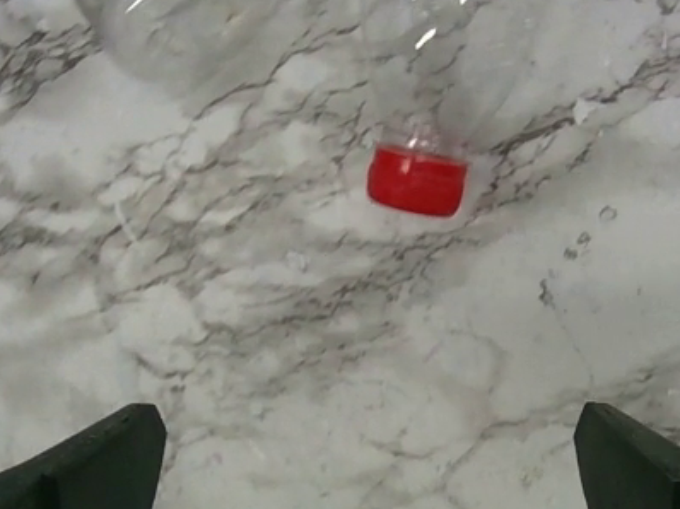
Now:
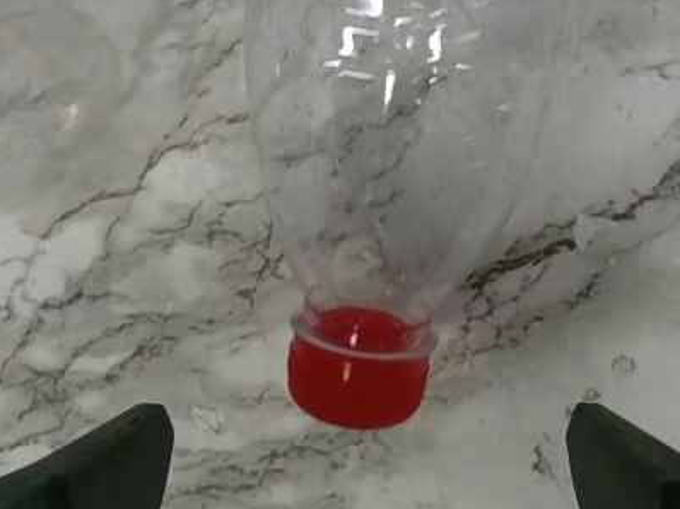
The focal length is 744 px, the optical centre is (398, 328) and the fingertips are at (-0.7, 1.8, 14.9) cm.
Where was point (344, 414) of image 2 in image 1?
[403, 200]
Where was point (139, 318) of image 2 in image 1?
[256, 180]
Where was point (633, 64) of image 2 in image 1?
out of view
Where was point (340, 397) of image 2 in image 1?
[404, 187]
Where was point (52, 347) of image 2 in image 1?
[189, 203]
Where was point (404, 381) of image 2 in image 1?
[450, 181]
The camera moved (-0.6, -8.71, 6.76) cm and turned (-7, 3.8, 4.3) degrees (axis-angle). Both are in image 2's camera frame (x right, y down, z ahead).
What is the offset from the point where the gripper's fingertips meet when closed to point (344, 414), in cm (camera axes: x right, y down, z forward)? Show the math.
Match in image 1: (403, 200)
Lens distortion: small
With the camera's turn undone = (403, 200) rotated by (7, -3.8, -4.3) degrees = (340, 105)
Disparity in y = 105 − 414 = -309 px
Pixels from centre = 105 − 328 = -223 px
Depth = (focal length × move down − pixels from centre × move ahead) / disparity = (744 × (-8.71) − (-223) × 6.76) / (-309) = (-6480.24 − (-1507.48)) / (-309) = -4972.76 / (-309) = 16.1 cm
Right of the camera = (x − centre x) × depth / focal length = (344 − 398) × 16.1 / 744 = -1.2 cm
Down from the camera = (y − centre y) × depth / focal length = (414 − 328) × 16.1 / 744 = 1.9 cm
Offset = (right, down, depth) − fingertips = (-1.2, 1.9, 16.1) − (-0.7, 1.8, 14.9) = (-0.5, 0.1, 1.2) cm
Would closing now pinch that exact spot? maybe
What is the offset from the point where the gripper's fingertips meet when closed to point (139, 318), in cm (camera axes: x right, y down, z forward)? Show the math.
Match in image 1: (256, 180)
Lens distortion: small
With the camera's turn undone = (256, 180) rotated by (7, -3.8, -4.3) degrees = (184, 93)
Disparity in y = 93 − 318 = -225 px
Pixels from centre = 93 − 328 = -235 px
Depth = (focal length × move down − pixels from centre × move ahead) / disparity = (744 × (-8.71) − (-235) × 6.76) / (-225) = (-6480.24 − (-1588.6)) / (-225) = -4891.64 / (-225) = 21.7 cm
Right of the camera = (x − centre x) × depth / focal length = (139 − 398) × 21.7 / 744 = -7.6 cm
Down from the camera = (y − centre y) × depth / focal length = (318 − 328) × 21.7 / 744 = -0.3 cm
Offset = (right, down, depth) − fingertips = (-7.6, -0.3, 21.7) − (-0.7, 1.8, 14.9) = (-6.9, -2.1, 6.8) cm
Would closing now pinch that exact spot? no
